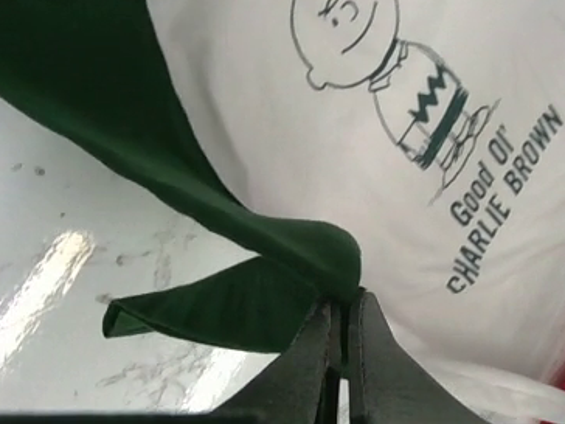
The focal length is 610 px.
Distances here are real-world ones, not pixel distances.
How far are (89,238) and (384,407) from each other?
32.1 centimetres

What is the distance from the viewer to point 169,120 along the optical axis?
377 mm

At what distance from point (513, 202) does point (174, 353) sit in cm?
34.6

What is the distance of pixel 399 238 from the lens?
49.9 cm

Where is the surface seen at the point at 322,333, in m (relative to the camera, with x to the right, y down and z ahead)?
(0.008, 0.023, 0.115)

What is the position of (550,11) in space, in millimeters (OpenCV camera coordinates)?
(248, -186, 545)

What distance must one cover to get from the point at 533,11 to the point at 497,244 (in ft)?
0.708

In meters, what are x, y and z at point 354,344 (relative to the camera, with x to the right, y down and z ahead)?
(0.013, 0.024, 0.109)

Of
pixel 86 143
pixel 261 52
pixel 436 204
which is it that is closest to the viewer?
pixel 86 143

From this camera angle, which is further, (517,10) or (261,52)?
(517,10)

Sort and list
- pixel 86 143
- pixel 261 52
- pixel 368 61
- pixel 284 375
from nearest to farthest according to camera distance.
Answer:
1. pixel 284 375
2. pixel 86 143
3. pixel 261 52
4. pixel 368 61

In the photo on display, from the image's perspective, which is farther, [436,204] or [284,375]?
[436,204]

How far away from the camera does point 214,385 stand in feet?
1.429

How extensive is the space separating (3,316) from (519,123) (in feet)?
1.460

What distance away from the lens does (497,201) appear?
0.553 meters

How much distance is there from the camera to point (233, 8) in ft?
1.285

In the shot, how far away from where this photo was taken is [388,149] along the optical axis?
18.76 inches

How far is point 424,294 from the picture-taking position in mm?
526

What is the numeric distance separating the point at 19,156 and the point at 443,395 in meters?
0.315

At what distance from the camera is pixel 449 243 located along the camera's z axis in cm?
53.1

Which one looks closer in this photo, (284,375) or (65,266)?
(284,375)

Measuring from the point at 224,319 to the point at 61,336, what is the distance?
0.190 metres

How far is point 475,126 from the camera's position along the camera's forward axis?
0.520 m
